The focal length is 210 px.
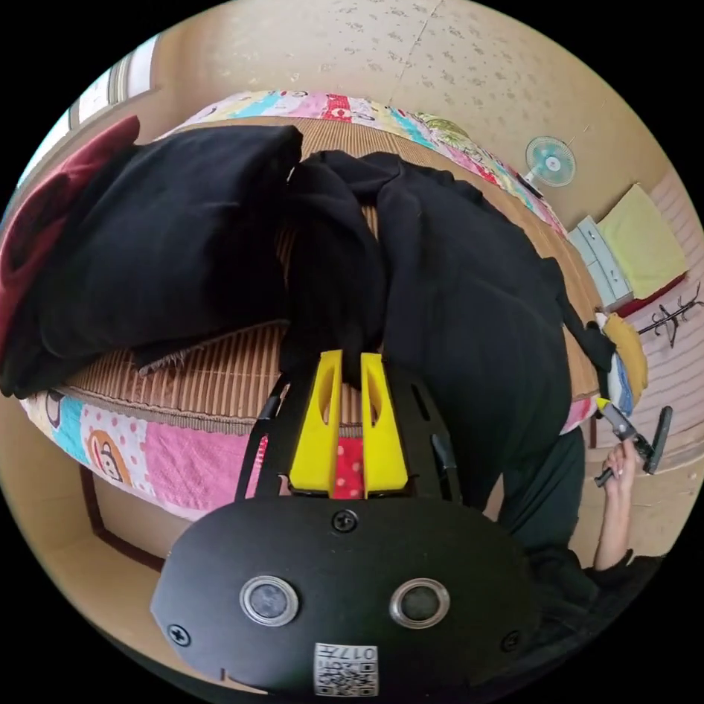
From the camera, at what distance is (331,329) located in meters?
0.19

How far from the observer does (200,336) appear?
0.445 ft

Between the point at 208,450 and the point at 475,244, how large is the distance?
430 mm

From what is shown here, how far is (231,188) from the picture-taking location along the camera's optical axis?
0.09 meters

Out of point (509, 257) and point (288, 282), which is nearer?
point (288, 282)

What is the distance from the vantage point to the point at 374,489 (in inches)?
2.31

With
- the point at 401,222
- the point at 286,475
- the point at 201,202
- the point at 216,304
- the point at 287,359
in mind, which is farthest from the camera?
the point at 401,222

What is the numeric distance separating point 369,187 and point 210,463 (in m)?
0.38

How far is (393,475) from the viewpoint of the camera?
6.2cm

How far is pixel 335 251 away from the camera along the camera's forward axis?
197mm

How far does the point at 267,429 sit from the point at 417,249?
23.5cm

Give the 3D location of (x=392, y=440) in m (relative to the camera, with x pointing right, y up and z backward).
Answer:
(0.015, -0.033, -0.073)

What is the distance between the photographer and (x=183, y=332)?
114 millimetres

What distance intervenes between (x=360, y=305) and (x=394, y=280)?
0.153 feet

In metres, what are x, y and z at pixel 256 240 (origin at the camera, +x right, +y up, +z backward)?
(-0.078, 0.091, -0.148)

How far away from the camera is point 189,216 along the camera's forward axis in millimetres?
80

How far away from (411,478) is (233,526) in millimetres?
57

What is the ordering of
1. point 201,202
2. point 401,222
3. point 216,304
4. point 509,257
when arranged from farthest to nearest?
point 509,257 > point 401,222 > point 216,304 > point 201,202

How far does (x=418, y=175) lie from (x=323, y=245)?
36.0 cm

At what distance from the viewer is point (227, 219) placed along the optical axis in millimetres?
95

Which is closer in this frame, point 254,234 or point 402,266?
point 254,234

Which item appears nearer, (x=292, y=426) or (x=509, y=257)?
(x=292, y=426)

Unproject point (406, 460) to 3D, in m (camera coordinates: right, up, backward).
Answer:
(0.019, -0.038, -0.067)
